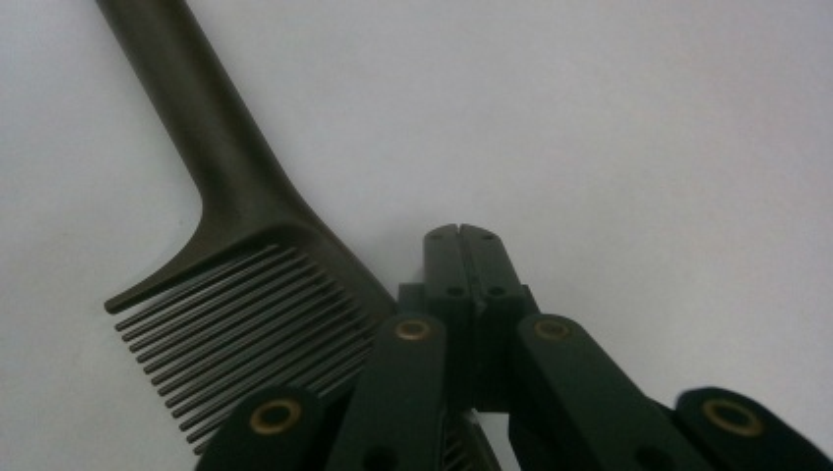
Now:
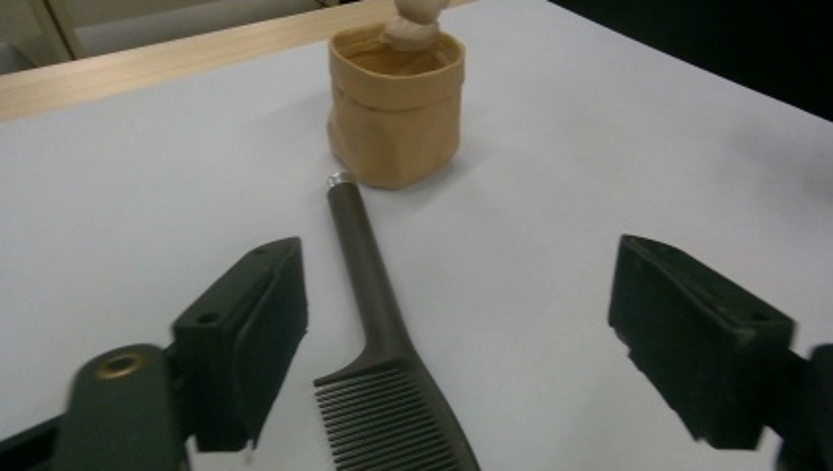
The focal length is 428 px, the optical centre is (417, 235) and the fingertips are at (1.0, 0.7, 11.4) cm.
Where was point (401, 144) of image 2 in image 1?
out of view
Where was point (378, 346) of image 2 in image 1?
[229, 211]
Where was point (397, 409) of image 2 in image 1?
[292, 314]
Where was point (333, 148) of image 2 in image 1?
out of view
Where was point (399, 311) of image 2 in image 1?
[262, 136]
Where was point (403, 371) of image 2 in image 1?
[289, 247]
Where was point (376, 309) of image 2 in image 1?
[213, 141]
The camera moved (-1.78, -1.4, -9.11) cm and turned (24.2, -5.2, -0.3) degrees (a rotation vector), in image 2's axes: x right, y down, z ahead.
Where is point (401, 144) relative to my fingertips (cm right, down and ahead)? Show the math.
Same point in image 1: out of view, so can't triangulate
Estimated depth ≈ 24.0 cm
Right of the camera = (x − centre x) × depth ÷ focal length = (401 − 417) × 24.0 ÷ 428 = -0.9 cm
Down from the camera = (y − centre y) × depth ÷ focal length = (144 − 235) × 24.0 ÷ 428 = -5.1 cm
Offset = (right, down, depth) − fingertips = (-0.9, -5.1, 24.0) − (1.0, 0.7, 11.4) = (-1.9, -5.8, 12.6) cm
Between the fingers? no
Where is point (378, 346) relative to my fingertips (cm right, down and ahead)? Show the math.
Same point in image 1: (229, 211)
Lens distortion: small
Without the rotation = (229, 211) rotated by (-24.2, 5.2, 0.3) degrees = (263, 396)
Shift in x = 263 − 378 = -115 px
Pixels from centre = 263 − 417 = -154 px
Depth = (focal length × move right − pixels from centre × move ahead) ÷ shift = (428 × (-1.78) − (-154) × (-9.11)) ÷ (-115) = (-761.84 − 1402.94) ÷ (-115) = -2164.78 ÷ (-115) = 18.8 cm
Right of the camera = (x − centre x) × depth ÷ focal length = (378 − 417) × 18.8 ÷ 428 = -1.7 cm
Down from the camera = (y − centre y) × depth ÷ focal length = (346 − 235) × 18.8 ÷ 428 = 4.9 cm
Offset = (right, down, depth) − fingertips = (-1.7, 4.9, 18.8) − (1.0, 0.7, 11.4) = (-2.7, 4.2, 7.4) cm
Between the fingers? no
